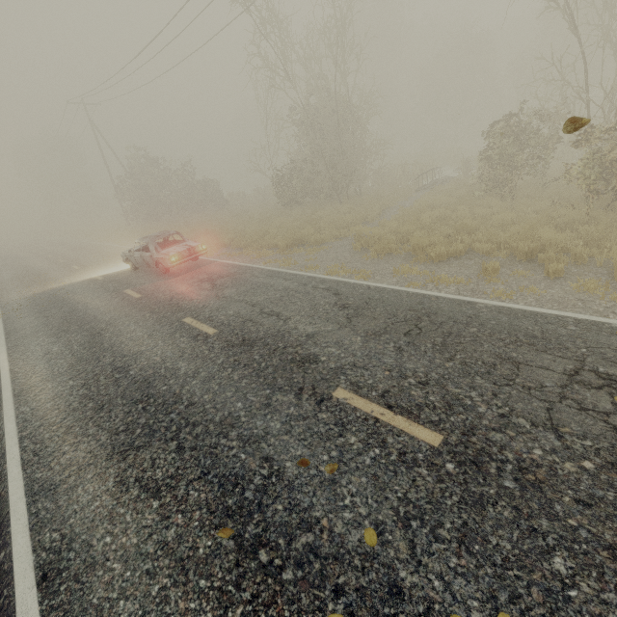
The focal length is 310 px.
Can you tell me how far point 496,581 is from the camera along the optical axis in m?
2.28

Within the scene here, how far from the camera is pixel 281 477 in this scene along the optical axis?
337 centimetres

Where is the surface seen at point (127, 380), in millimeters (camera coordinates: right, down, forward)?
(-3397, 1350, 5797)

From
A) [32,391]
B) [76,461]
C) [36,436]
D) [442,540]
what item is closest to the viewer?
[442,540]

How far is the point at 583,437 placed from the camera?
312cm

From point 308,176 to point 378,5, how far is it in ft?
96.4

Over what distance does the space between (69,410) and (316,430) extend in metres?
4.52

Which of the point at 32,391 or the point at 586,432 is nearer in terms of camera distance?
the point at 586,432

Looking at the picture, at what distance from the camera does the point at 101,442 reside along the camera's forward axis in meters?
4.48

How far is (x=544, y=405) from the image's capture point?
139 inches

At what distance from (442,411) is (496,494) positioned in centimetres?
104

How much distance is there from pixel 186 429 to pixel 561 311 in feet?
20.7

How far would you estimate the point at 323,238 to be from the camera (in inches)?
514

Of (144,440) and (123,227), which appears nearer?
(144,440)

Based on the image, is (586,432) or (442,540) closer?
(442,540)

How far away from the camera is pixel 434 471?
3090 mm

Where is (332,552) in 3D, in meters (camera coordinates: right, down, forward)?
(0.20, 2.10, 2.65)

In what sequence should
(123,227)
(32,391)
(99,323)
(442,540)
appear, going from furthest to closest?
(123,227)
(99,323)
(32,391)
(442,540)

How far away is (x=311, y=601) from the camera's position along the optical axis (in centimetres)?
240

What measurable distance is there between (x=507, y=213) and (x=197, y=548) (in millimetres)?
11539

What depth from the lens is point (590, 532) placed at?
2.42 metres
